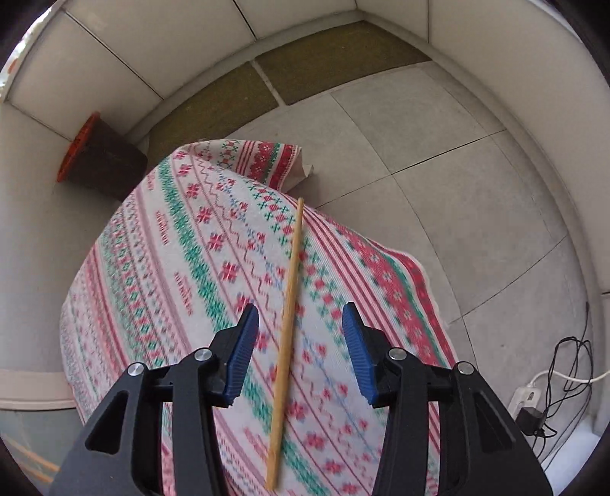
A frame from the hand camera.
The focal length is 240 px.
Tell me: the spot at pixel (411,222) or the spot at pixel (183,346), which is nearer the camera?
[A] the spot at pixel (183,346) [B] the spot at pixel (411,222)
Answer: A
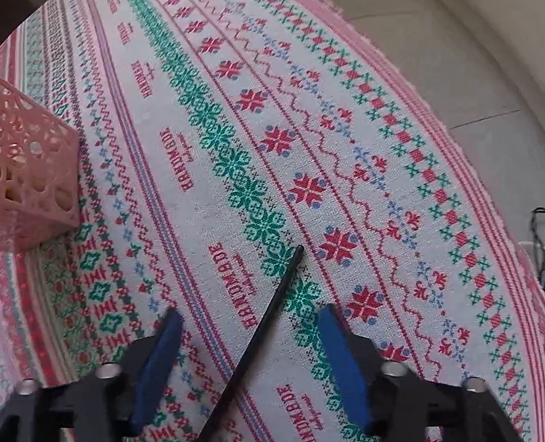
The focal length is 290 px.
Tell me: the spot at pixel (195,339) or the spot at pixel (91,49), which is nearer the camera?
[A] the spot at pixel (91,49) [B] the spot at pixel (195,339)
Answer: B
